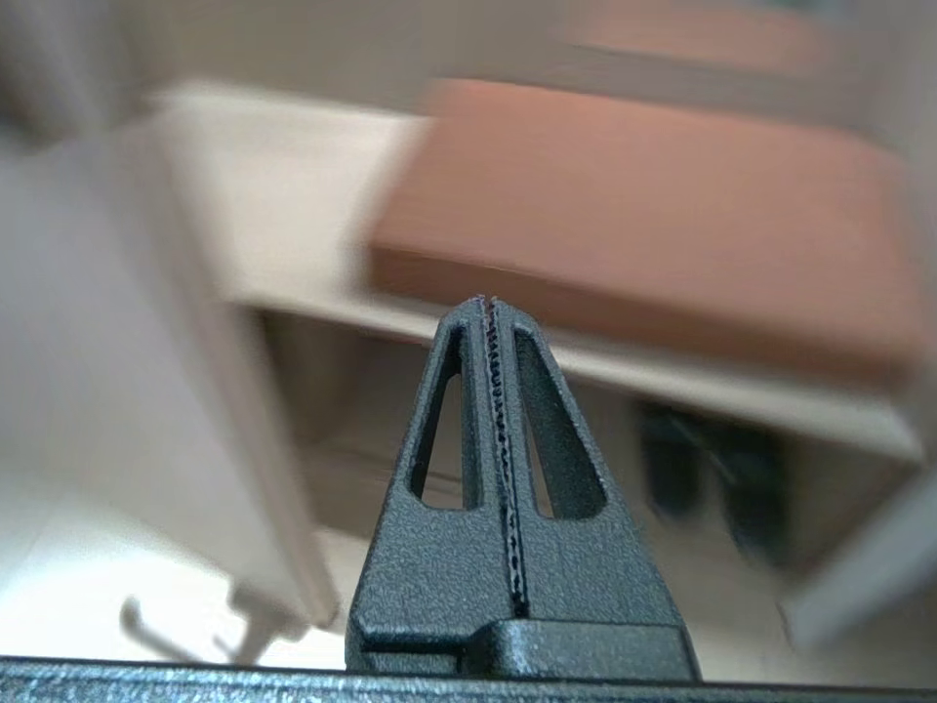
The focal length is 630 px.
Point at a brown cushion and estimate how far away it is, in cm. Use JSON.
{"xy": [688, 230], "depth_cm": 80.0}
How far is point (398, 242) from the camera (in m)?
0.795
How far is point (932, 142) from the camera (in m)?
0.817
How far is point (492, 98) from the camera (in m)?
0.999
